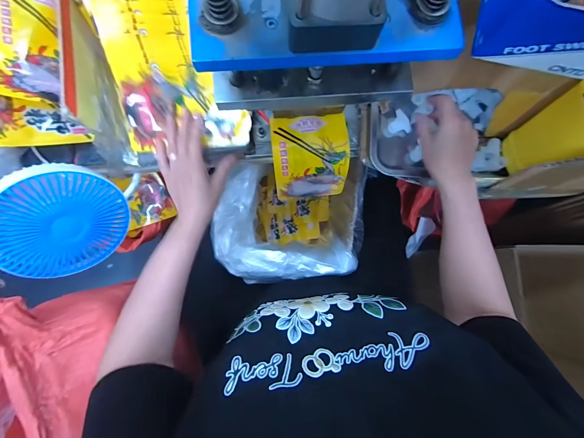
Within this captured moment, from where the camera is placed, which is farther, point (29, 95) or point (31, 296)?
point (31, 296)

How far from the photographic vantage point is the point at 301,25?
0.199m

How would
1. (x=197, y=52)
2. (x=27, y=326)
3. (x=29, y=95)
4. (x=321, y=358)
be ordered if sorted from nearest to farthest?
(x=197, y=52)
(x=321, y=358)
(x=27, y=326)
(x=29, y=95)

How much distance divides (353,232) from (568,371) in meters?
1.249

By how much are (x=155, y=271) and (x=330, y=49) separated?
1.045ft

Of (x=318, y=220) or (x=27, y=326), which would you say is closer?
(x=27, y=326)

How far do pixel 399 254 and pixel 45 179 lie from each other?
2.162ft

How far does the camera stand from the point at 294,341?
0.264 metres

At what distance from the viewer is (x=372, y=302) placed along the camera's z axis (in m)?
0.301

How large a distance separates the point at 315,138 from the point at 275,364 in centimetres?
30.2

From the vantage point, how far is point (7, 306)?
30.8 centimetres

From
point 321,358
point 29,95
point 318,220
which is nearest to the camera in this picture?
point 321,358

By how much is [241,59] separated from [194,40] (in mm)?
41

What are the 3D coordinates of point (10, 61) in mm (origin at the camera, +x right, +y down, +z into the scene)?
(-376, -211, 358)

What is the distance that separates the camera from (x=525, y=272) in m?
1.146

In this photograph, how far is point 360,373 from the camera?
0.795 feet

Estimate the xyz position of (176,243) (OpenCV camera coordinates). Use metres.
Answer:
(-0.157, 0.034, 0.362)

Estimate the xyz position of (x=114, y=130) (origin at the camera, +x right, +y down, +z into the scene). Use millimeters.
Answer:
(-276, -137, 416)

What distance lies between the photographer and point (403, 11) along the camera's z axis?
9.12 inches

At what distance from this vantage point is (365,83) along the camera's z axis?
1.037 ft

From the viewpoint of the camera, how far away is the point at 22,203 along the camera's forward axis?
0.331 m

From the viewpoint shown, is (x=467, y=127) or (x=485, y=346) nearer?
(x=485, y=346)

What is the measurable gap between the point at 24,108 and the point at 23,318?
29.0 cm
